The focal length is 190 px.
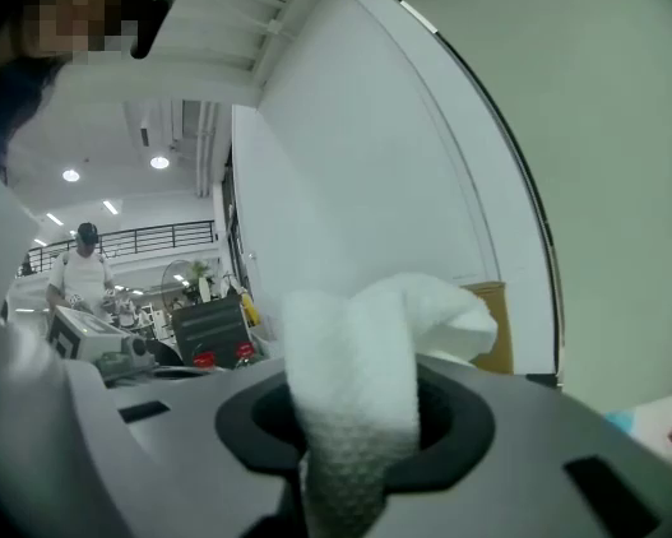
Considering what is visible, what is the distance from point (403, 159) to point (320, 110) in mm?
526

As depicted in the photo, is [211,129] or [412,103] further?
[211,129]

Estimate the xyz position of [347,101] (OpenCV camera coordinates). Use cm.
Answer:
(2.9, -61.7, 56.3)

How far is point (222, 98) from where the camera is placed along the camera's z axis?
1.088 metres

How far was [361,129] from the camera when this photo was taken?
21.42 inches

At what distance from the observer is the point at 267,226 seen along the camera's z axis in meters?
1.409

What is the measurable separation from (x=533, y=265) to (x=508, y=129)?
1.224 feet

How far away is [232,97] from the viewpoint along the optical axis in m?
1.117

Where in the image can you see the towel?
[369,352]

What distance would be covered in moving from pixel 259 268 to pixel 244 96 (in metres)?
1.497

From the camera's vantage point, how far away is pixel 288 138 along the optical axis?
3.110ft

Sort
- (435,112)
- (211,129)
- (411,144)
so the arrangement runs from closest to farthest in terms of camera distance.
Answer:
(435,112) → (411,144) → (211,129)

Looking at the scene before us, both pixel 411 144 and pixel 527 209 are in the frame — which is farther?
pixel 411 144

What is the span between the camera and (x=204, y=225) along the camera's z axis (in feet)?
17.558

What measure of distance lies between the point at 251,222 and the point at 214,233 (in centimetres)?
475.1

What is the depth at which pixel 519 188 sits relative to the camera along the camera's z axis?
24.6cm

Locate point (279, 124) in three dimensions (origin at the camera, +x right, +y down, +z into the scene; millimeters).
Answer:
(-375, -905, 1017)

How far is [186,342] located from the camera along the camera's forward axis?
1.046 meters
